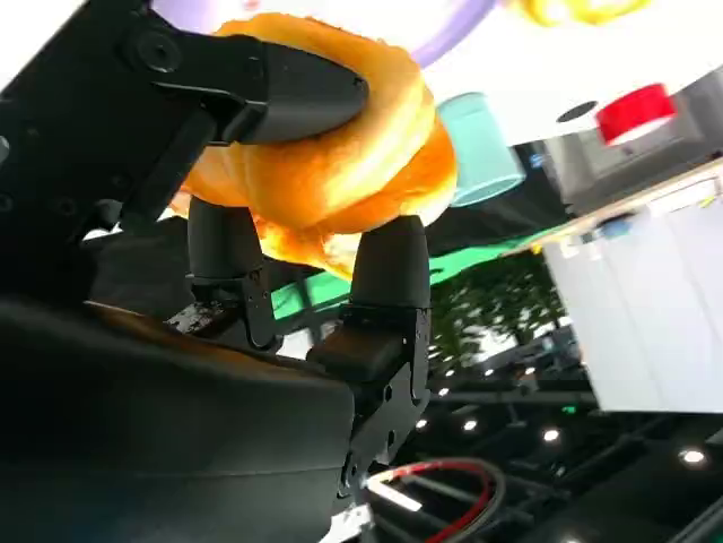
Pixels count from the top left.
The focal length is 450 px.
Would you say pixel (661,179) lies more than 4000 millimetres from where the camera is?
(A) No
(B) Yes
(A) No
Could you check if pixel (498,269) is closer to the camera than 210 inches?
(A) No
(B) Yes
(B) Yes
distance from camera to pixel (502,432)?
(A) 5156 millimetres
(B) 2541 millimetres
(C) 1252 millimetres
(A) 5156 millimetres
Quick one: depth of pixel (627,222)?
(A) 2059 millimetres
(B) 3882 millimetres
(A) 2059 millimetres
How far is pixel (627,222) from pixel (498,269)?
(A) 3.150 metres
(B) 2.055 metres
(B) 2.055 metres
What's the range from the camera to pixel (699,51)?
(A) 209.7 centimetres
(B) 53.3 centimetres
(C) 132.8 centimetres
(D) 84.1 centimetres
(B) 53.3 centimetres
